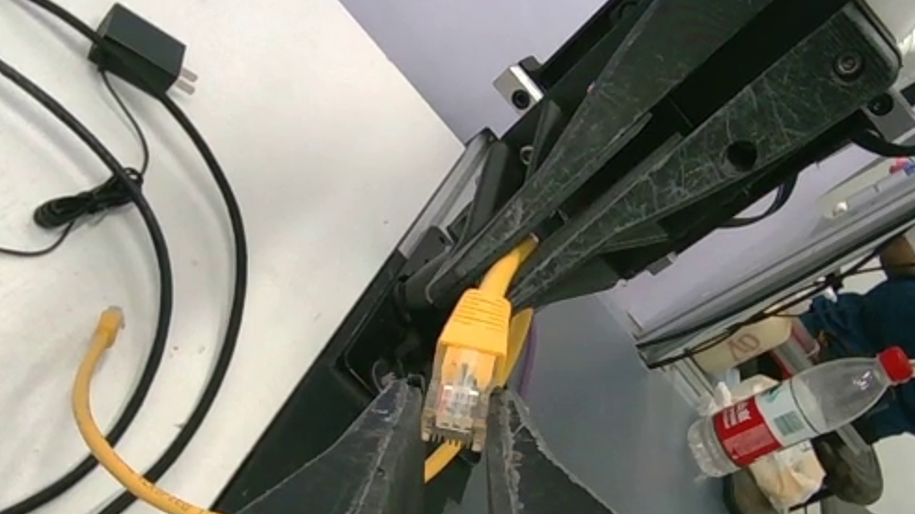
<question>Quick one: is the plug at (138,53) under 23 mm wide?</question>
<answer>no</answer>
